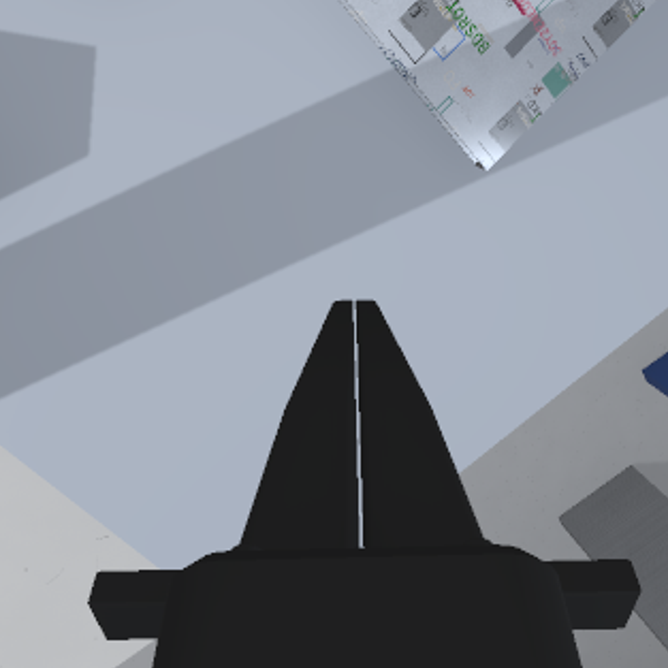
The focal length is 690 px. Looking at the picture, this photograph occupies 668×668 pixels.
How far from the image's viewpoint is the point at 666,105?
29.1 cm

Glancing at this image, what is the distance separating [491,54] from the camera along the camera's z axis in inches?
9.78

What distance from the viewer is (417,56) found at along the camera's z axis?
0.241 m

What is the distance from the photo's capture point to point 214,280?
268mm

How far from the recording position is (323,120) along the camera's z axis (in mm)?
252

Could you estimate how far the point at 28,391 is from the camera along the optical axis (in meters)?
0.267

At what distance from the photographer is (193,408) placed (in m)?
0.291
